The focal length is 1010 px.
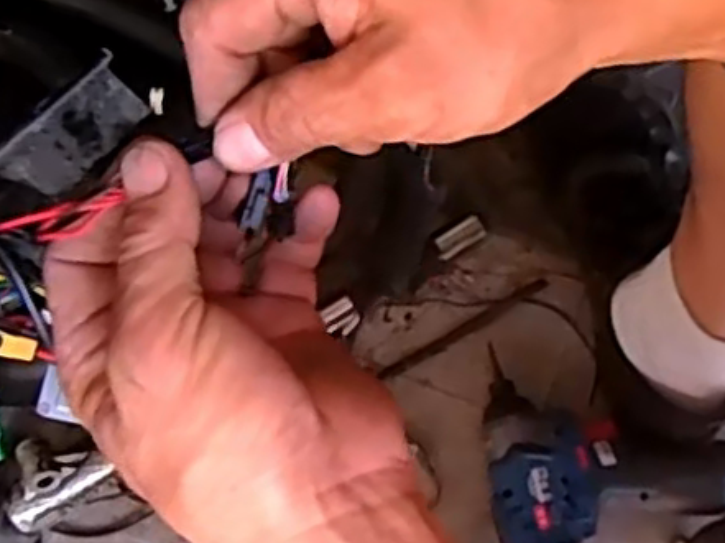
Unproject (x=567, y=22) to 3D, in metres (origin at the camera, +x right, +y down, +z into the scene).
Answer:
(0.057, -0.069, 0.283)

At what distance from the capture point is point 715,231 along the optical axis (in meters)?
0.56

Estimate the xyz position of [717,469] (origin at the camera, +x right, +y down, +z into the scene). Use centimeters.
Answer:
(24.1, 13.5, 70.8)

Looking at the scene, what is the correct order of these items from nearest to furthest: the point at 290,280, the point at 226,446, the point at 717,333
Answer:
the point at 226,446, the point at 290,280, the point at 717,333

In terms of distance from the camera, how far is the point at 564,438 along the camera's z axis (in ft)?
2.34

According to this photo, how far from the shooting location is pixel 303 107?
0.960 feet

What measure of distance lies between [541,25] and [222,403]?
0.14 m

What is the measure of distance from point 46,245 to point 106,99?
5.0 centimetres

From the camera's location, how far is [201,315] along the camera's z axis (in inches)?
10.92

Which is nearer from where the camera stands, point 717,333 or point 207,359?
point 207,359

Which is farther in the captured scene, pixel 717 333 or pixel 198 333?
pixel 717 333

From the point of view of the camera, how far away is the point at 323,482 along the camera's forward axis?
27.9 centimetres

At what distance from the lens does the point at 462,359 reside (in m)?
0.76

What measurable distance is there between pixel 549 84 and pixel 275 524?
0.14m

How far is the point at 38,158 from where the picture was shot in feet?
0.97

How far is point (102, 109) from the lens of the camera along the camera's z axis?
12.21 inches

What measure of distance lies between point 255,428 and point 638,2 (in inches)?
6.26

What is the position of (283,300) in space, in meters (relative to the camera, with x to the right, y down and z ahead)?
(-0.028, 0.010, 0.355)

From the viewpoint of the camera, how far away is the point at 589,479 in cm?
70.1

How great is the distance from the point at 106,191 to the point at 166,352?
0.07 meters

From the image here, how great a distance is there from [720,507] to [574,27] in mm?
515

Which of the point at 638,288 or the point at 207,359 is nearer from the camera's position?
the point at 207,359

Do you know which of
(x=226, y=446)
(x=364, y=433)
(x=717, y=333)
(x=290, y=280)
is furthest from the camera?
(x=717, y=333)
